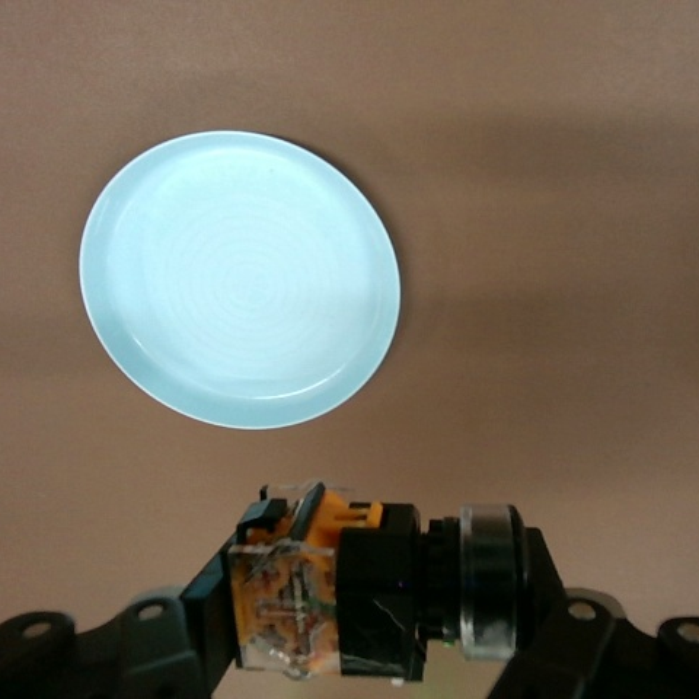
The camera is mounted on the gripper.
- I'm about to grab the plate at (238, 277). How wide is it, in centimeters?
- Maybe 18 cm.
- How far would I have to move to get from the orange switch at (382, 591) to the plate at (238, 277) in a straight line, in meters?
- ~0.27 m
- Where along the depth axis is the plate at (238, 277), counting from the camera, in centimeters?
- 35 cm, roughly.
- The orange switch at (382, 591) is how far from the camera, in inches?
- 5 in.
